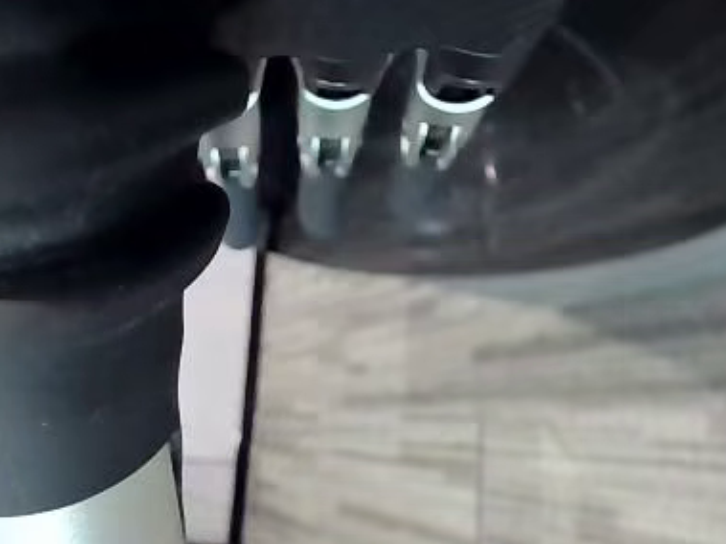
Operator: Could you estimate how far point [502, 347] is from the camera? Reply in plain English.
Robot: The depth of point [502, 347] is 966 millimeters.
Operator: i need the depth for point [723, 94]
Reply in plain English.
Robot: In camera coordinates, point [723, 94] has a depth of 188 millimeters.
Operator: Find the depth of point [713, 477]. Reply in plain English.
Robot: The distance from the camera to point [713, 477] is 671 millimeters.
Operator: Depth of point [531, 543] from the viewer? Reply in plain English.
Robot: The estimated depth of point [531, 543] from the camera is 852 millimeters.
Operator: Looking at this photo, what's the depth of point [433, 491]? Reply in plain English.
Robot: Point [433, 491] appears at a camera distance of 1055 millimeters.
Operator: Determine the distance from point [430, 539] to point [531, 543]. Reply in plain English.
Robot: The estimated distance from point [531, 543] to point [430, 539] is 245 millimeters.
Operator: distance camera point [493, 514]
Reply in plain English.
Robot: Point [493, 514] has a depth from the camera of 923 millimeters.
